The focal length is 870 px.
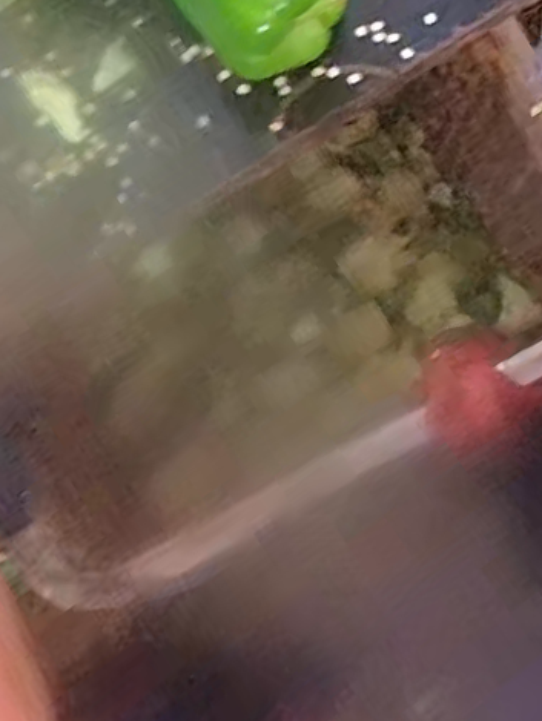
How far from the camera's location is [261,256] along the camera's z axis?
628 mm

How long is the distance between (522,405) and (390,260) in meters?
0.174

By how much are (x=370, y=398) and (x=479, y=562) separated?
0.139 m

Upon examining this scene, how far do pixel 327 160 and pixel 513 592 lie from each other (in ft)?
1.114

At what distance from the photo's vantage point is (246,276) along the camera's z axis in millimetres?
622

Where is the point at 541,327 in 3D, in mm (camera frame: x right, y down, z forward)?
(182, -24, 568)

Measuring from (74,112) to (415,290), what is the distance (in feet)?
0.885

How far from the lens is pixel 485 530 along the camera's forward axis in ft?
2.044

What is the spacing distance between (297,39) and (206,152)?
0.281 metres

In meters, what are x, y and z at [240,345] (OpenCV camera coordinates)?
(-0.020, -0.013, 0.614)

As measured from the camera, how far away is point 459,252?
62.5cm

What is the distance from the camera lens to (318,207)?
635 millimetres

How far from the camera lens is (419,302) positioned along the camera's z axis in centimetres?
55.8

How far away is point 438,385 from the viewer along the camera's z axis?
17.50 inches

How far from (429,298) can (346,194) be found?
0.127 meters

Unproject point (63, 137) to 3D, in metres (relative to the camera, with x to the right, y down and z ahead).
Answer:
(-0.085, -0.095, 0.361)

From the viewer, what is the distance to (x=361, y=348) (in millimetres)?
581

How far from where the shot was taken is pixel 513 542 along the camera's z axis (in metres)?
0.618
